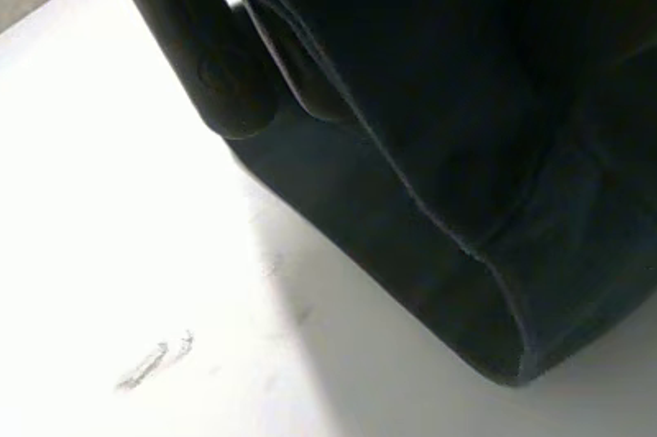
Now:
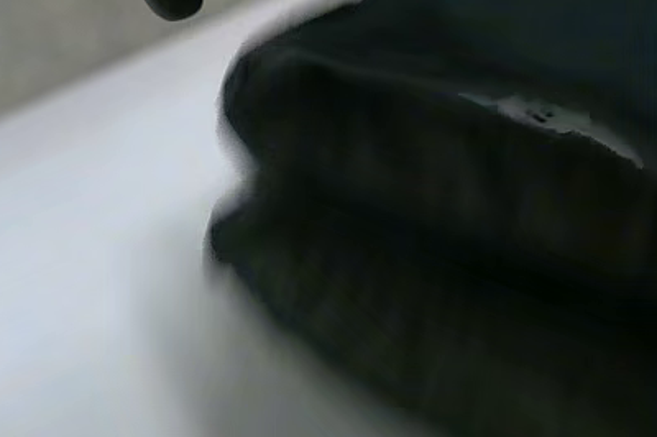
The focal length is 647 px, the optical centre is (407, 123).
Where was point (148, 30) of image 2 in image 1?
out of view
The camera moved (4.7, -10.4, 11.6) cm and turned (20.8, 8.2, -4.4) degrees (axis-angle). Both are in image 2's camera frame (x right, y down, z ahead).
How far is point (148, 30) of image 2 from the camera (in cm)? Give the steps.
Same point in image 1: out of view, so can't triangulate
Estimated depth ≈ 58.4 cm
